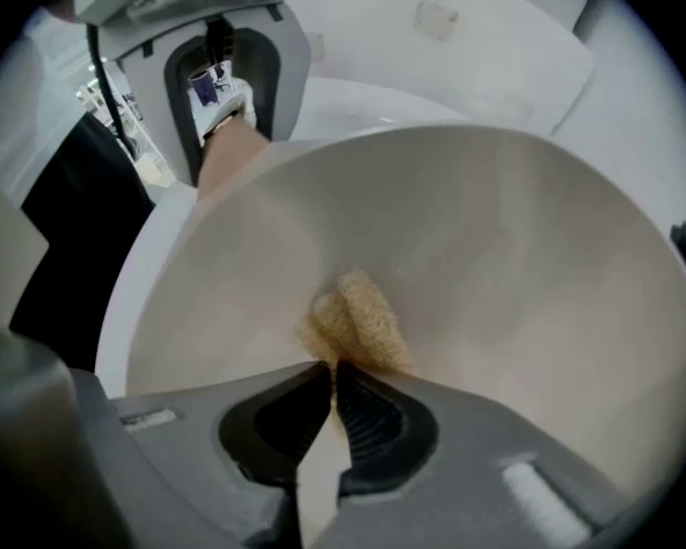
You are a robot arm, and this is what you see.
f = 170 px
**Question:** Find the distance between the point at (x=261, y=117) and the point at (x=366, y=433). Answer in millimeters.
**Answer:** roughly 189mm

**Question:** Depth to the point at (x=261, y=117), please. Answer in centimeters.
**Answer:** roughly 8.2cm

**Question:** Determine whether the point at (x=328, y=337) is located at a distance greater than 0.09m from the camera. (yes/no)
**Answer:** yes

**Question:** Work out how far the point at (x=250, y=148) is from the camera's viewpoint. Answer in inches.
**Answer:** roughly 2.9in

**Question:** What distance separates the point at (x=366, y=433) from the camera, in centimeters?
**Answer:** roughly 6.8cm

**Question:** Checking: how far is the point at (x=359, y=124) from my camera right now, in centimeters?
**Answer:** roughly 16.4cm

